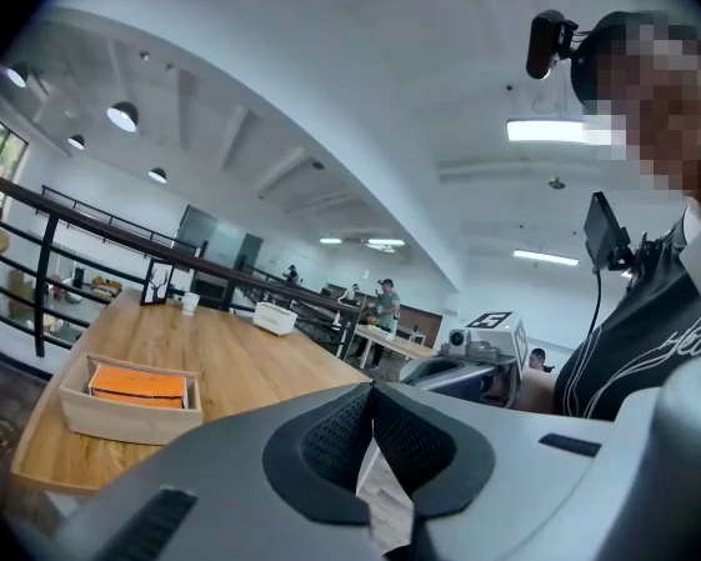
The range from the camera to the point at (462, 220) is 3.68m.
The nearer to the camera, of the point at (273, 266) and the point at (465, 256), is the point at (465, 256).
The Euclidean distance from the point at (203, 204) to the point at (429, 156) measures 5.79m.
The scene depth at the point at (228, 334) is 0.76m.
